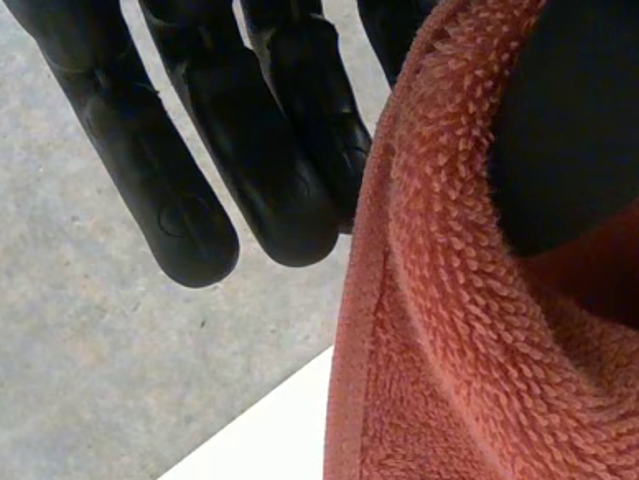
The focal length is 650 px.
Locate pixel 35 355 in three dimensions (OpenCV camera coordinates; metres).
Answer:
(-0.264, 0.108, 0.620)

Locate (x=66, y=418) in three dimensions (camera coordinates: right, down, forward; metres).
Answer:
(-0.240, 0.170, 0.628)

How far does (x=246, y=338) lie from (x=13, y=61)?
1.093ft

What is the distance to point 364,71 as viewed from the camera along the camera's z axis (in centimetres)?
68.9

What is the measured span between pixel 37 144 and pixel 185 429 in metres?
0.306

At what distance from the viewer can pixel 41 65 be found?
0.613 m

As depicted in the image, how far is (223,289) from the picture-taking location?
2.167 feet

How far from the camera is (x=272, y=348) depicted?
2.216 feet

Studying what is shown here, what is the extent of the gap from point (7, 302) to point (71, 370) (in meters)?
0.085

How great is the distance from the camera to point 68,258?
0.624 metres

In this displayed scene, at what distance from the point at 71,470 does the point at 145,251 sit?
0.223 meters

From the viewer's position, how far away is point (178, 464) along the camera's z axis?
651mm

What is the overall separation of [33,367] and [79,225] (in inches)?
5.49

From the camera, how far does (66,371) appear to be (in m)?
0.627

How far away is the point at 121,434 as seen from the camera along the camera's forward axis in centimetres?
64.1

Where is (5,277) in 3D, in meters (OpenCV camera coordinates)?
(-0.286, 0.035, 0.612)

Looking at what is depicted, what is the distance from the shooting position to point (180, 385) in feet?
2.142

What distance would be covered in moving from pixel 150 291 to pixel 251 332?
0.107 meters
